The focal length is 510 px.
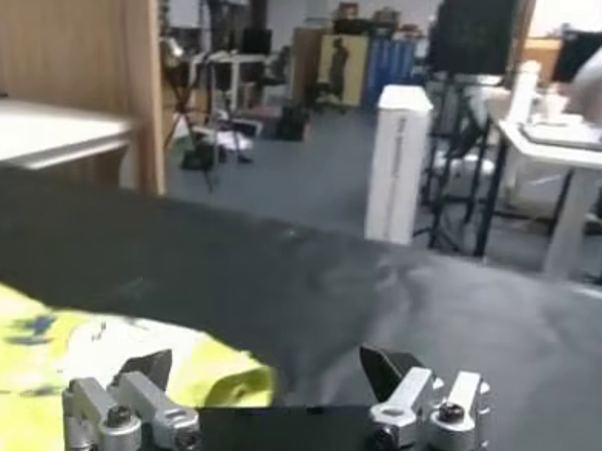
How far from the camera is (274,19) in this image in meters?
7.350

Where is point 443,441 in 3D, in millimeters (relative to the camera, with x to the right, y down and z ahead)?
(42, 64, 153)

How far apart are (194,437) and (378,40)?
7676 mm

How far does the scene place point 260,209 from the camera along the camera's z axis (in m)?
3.222

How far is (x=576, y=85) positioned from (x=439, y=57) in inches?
32.05

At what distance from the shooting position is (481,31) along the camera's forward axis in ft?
6.673

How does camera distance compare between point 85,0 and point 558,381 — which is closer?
point 558,381

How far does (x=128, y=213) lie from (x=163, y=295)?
227 millimetres

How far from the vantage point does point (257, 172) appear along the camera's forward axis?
4.009 metres

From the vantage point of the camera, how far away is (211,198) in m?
3.320

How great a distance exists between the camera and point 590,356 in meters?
0.444

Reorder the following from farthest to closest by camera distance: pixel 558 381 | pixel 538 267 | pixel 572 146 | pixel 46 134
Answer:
1. pixel 538 267
2. pixel 572 146
3. pixel 46 134
4. pixel 558 381

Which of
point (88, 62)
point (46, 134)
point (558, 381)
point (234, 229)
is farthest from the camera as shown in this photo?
point (88, 62)

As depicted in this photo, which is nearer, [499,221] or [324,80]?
[499,221]

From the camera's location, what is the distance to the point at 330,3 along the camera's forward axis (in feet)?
23.791

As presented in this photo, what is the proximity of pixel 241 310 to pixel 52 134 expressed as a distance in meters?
0.895

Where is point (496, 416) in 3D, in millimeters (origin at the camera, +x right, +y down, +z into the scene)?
(134, 132, 361)

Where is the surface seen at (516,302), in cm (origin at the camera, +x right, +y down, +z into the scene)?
(21.1, 7.7, 52.3)

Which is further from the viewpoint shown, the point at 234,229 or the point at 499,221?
the point at 499,221

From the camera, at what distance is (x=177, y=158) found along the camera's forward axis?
4166mm

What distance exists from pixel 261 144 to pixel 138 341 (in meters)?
4.757

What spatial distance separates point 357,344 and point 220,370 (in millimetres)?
147

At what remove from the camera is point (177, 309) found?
0.443 metres
